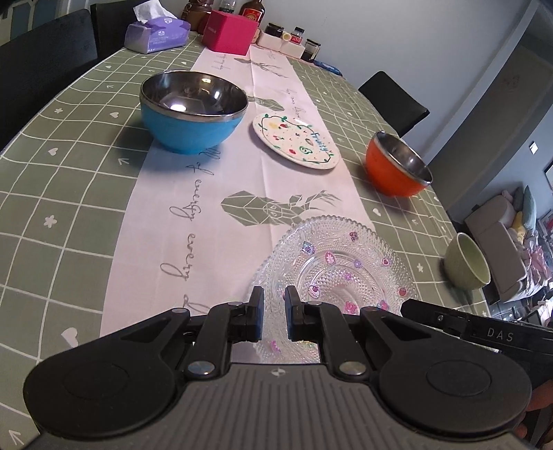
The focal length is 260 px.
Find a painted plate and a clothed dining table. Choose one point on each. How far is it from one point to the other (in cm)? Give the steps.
Painted plate: pixel (293, 142), depth ≈ 38.3 cm
Clothed dining table: pixel (85, 194), depth ≈ 19.6 cm
Offset across the image ≈ 23.2 cm
Depth offset = 38.3 − 19.6 = 18.7 cm
Distance = √(offset across the image² + depth offset²) = √(23.2² + 18.7²) = 29.8 cm
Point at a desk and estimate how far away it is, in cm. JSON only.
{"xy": [69, 207], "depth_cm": 18.0}
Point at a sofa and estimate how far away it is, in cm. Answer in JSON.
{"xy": [498, 234], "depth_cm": 179.5}
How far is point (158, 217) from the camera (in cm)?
21.8
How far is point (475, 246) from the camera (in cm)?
35.1
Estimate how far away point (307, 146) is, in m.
0.391
